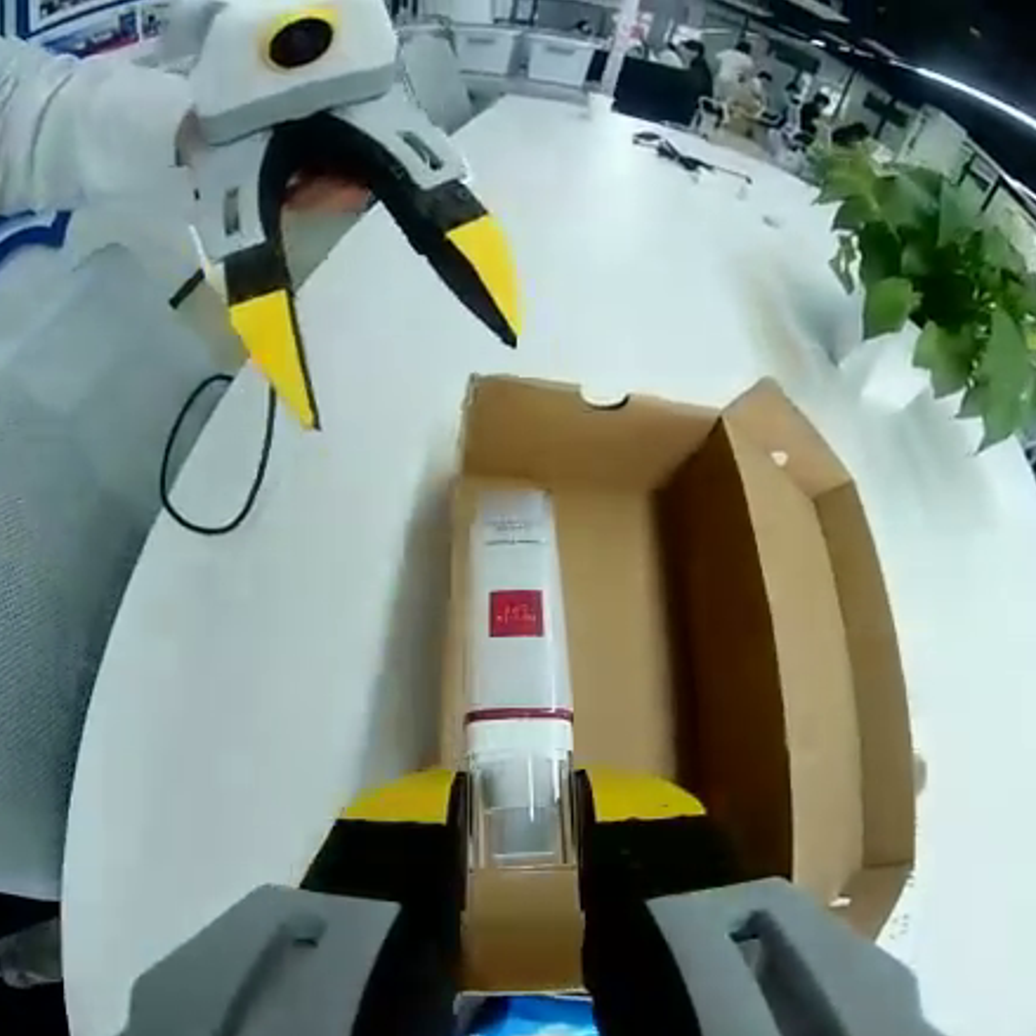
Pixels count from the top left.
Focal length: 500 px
Ignore everything else; how wide is the white bottle?
0.027 m
So how far away from us is the white bottle in this picture?
0.124 m
